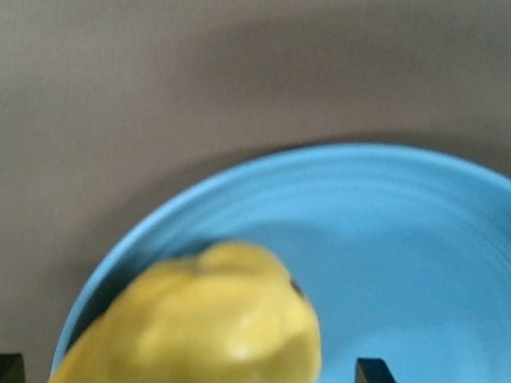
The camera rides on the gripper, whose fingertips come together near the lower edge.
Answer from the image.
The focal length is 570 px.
Question: How far above or below the gripper's pointing line does the light-blue plate at x=439, y=270 sit in the in-hand camera? (in meters)
Answer: Approximately 0.018 meters up.

Question: Do we move right or left to line up with the light-blue plate at x=439, y=270?
Answer: Right, I think.

Question: How far forward along the gripper's axis does the light-blue plate at x=439, y=270 sit relative to the gripper's fingertips? (in meters)
Answer: Roughly 0.036 meters.

